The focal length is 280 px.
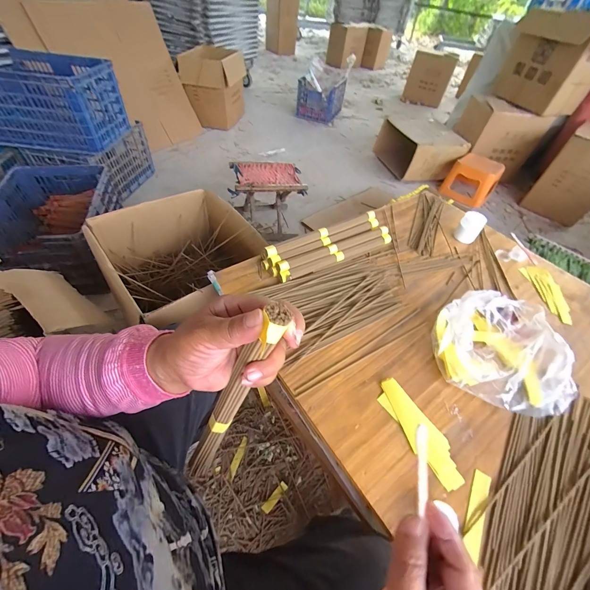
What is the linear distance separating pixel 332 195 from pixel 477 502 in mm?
1566

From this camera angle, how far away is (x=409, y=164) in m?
1.730

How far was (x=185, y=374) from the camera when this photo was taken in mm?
221

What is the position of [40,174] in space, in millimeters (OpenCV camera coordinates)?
(-1049, -495, 1148)

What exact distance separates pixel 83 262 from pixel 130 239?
0.890 ft

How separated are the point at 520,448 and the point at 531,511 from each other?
0.084m

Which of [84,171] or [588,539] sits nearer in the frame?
[588,539]

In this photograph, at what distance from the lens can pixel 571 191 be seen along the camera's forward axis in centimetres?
151.9

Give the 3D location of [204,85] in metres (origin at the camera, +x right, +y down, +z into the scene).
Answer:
(-0.607, -1.405, 1.870)

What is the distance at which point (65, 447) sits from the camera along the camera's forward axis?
0.211 meters

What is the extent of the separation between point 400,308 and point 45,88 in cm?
150.0

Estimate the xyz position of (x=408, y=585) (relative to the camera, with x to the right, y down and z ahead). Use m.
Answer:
(0.073, 0.188, 0.180)

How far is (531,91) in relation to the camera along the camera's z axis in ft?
5.388

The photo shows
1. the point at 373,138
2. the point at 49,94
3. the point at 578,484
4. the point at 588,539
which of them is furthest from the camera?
the point at 373,138

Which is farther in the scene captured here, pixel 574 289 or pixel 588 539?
pixel 574 289

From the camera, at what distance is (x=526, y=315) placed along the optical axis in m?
0.564

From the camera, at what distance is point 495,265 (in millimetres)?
705

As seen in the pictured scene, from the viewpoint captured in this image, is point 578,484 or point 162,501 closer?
point 162,501

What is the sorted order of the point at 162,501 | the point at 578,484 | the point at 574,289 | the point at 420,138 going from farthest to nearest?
1. the point at 420,138
2. the point at 574,289
3. the point at 578,484
4. the point at 162,501

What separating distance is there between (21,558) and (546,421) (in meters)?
0.636

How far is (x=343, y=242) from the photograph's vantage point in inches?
26.17

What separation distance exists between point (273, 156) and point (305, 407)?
6.004 ft

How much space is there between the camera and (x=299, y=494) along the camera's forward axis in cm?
72.0
